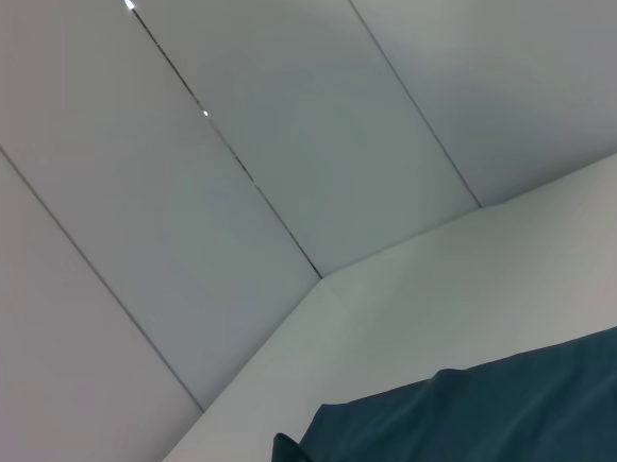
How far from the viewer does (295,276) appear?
1.29 metres

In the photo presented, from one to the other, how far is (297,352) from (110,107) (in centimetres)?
52.0

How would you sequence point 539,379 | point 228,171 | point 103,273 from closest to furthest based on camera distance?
point 539,379 < point 103,273 < point 228,171

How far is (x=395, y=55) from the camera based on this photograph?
104.0cm

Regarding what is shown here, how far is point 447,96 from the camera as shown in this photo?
40.73 inches

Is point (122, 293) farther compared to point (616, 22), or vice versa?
point (122, 293)

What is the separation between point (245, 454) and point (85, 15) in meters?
0.78

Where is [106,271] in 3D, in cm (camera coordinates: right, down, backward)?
(-31.9, 6.4, -102.2)

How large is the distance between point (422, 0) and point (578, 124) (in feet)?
0.97

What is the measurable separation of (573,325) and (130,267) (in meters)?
0.70

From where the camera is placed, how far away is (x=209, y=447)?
897 mm

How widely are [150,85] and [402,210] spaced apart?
511mm

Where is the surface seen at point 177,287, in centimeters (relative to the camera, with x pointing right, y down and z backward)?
(-22.3, 9.6, -109.7)

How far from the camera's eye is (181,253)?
3.674 feet

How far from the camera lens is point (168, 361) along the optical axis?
3.448 ft

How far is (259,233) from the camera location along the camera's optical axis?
1256mm

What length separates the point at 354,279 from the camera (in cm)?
118.5

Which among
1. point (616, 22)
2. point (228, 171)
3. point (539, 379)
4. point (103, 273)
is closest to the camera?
point (539, 379)

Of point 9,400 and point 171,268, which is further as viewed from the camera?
point 171,268

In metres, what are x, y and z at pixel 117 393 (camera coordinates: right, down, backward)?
(-0.290, 0.247, -0.984)

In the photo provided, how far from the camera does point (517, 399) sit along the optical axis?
0.54 m

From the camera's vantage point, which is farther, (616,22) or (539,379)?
(616,22)

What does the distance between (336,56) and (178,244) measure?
42.0 cm
